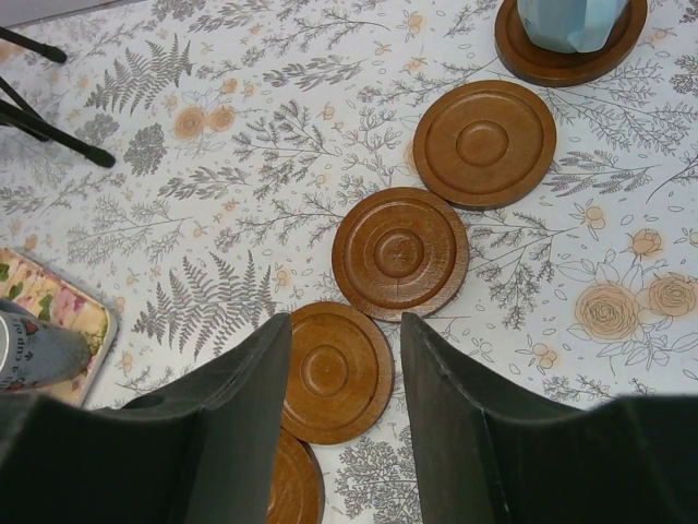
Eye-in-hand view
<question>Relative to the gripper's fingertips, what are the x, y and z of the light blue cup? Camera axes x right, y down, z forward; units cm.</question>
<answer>(15.1, -18.7, 14.7)</answer>
